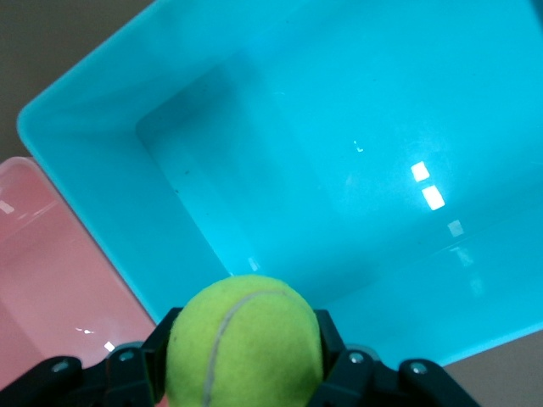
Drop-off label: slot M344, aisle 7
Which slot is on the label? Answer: The label says slot M344.
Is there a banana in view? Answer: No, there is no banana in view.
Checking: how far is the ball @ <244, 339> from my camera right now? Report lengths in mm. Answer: 113 millimetres.
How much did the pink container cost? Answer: I can't tell from the photo what the pink container cost.
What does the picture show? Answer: A black gripper holds a yellow-green tennis ball over an empty bright blue bin, with a pink container beside it on a grayish-brown surface.
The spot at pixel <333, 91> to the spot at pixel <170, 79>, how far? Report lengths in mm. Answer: 119 millimetres.
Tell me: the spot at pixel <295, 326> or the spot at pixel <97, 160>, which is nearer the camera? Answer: The spot at pixel <295, 326>.
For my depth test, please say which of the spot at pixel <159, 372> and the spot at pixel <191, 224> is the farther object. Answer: The spot at pixel <191, 224>.
